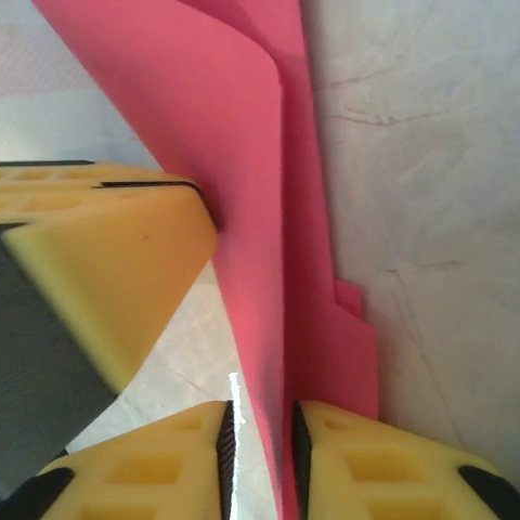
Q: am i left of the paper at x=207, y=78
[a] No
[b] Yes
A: a
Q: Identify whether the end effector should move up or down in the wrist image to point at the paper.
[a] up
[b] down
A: a
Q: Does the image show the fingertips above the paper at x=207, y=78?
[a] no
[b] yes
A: a
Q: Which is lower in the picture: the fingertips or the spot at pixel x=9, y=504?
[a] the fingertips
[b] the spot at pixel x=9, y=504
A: b
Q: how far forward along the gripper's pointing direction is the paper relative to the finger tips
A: 0.02 meters
